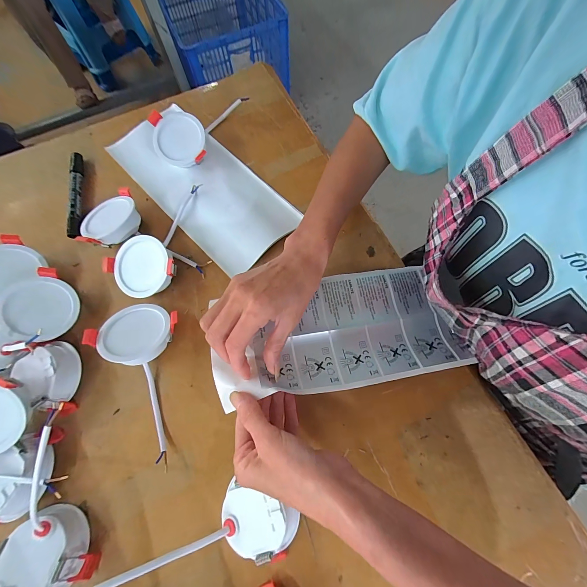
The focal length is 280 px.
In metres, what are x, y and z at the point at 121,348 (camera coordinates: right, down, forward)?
(-0.175, 0.056, 0.280)

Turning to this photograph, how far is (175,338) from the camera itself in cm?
31.9

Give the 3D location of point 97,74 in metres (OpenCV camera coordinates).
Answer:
(-1.180, -1.314, 1.652)

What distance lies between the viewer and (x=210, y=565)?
25.4cm

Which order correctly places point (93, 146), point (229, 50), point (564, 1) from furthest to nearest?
point (229, 50), point (93, 146), point (564, 1)

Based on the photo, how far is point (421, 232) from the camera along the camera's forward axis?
46.43 inches

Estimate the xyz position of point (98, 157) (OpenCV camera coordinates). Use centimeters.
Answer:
(-29.1, -20.2, 41.1)

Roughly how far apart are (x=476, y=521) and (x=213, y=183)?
1.587 ft

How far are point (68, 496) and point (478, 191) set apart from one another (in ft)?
1.508

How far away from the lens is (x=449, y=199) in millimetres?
233

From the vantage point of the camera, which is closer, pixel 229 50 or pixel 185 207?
pixel 185 207

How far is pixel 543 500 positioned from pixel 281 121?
551 mm

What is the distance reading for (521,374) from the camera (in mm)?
200

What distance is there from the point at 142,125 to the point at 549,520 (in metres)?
0.667

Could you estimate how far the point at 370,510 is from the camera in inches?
7.17

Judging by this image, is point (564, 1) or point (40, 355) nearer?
point (564, 1)

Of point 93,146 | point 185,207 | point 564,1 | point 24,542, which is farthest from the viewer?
point 93,146

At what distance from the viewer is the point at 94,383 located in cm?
31.2

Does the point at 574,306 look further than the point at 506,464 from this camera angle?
No

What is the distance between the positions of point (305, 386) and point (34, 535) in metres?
0.267

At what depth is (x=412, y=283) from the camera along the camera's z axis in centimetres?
33.1

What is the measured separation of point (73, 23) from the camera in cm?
142.4

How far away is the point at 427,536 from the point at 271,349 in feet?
0.569
